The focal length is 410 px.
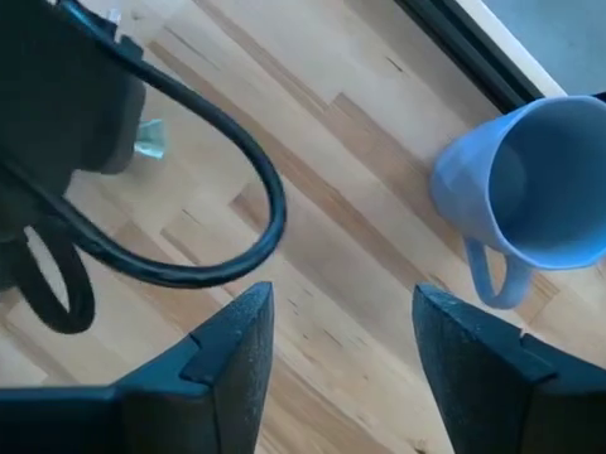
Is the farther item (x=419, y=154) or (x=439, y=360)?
(x=419, y=154)

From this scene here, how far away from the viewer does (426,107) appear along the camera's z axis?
292 millimetres

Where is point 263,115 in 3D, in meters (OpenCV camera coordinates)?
(-0.028, -0.078, 0.287)

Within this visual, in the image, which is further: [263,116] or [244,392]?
[263,116]

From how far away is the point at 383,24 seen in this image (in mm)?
285

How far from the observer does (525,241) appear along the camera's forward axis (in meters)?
0.251

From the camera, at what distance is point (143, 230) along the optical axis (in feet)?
0.958

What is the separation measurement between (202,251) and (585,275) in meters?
0.292

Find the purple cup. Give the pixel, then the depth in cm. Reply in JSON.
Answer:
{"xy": [556, 183], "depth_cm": 24.7}

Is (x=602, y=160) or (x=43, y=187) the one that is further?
(x=602, y=160)

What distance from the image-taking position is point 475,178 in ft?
0.684

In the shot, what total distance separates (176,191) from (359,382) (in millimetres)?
197

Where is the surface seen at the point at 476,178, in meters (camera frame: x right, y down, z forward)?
(0.089, -0.025, 0.209)

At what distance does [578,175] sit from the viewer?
23.1 centimetres

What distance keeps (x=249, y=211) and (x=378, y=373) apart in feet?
0.517

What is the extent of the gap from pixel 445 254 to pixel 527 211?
0.063 metres

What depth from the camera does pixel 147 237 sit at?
0.293m

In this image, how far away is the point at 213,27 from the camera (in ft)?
0.917
